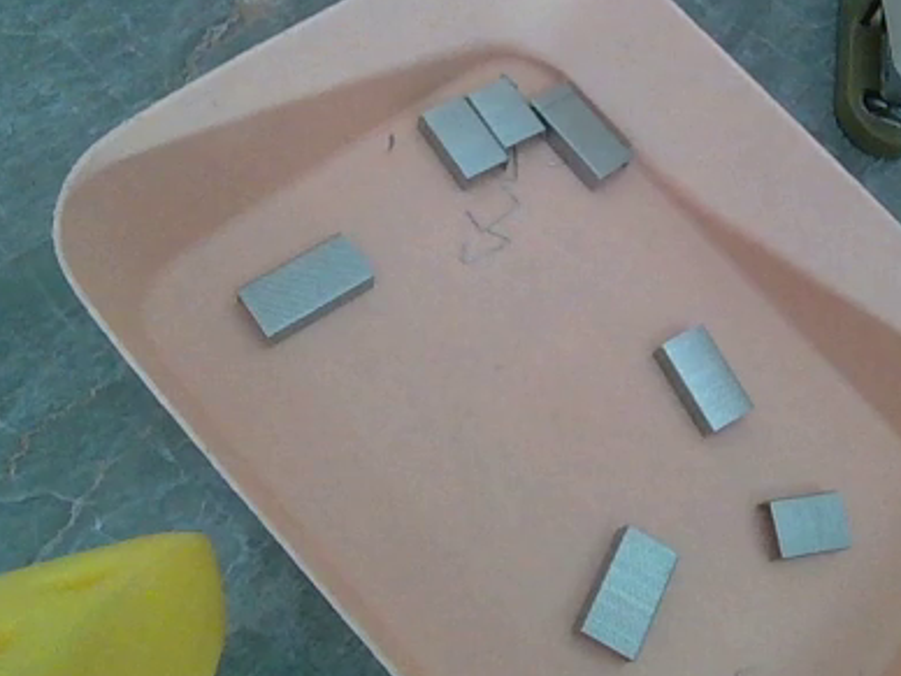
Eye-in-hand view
### Measure how far the salmon-pink shallow tray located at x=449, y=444 is from the gripper's fingertips.
around 0.101 m

